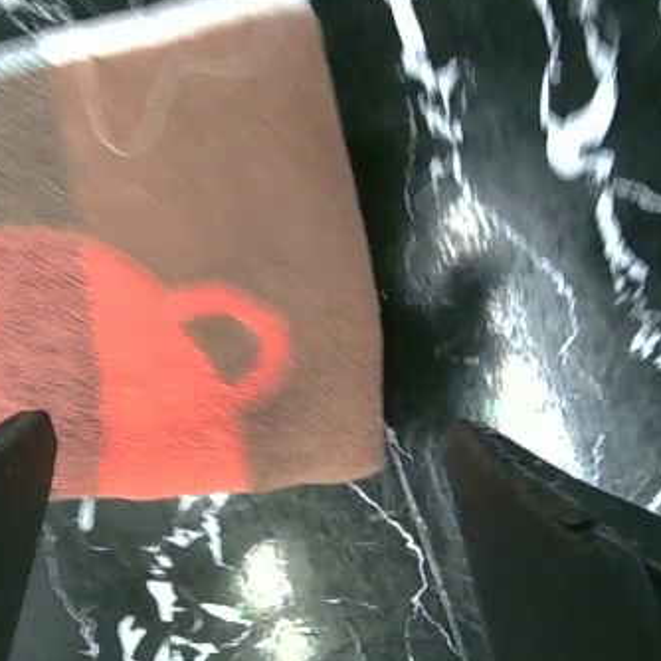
Robot, how far are your fingertips from the towel at (x=92, y=222)?
9.4 cm
